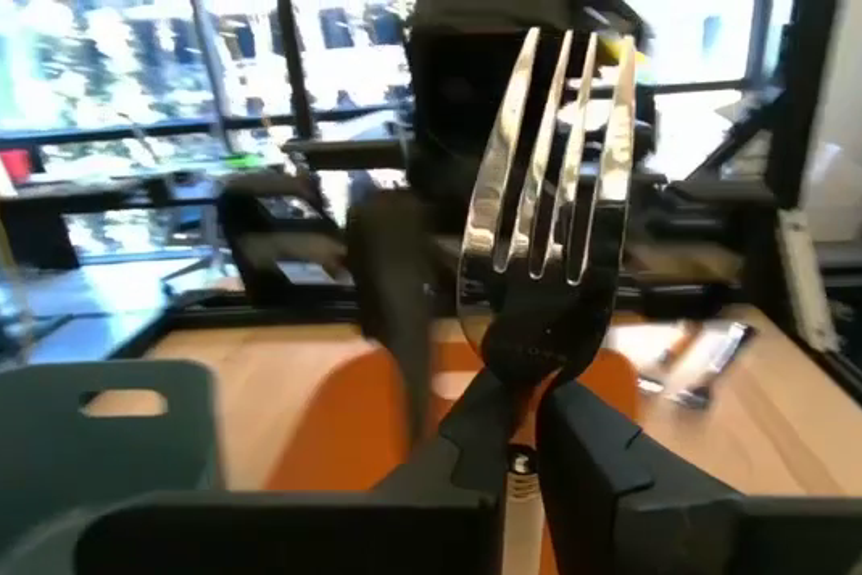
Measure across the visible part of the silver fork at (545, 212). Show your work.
Real size ≈ 2.7 cm
Edge pixels: (472, 201), (624, 224)
Size in pixels = √((624 - 472)² + (224 - 201)²) = 154 px
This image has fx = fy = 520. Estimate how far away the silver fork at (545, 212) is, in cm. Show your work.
Distance from the camera = focal length × real size / size in pixels = 520 × 2.7 / 154 = 9.1 cm
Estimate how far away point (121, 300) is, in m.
2.684
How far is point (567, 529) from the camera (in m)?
0.077
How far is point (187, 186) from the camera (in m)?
1.960
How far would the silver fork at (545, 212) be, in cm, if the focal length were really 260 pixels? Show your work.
Distance from the camera = focal length × real size / size in pixels = 260 × 2.7 / 154 = 4.6 cm
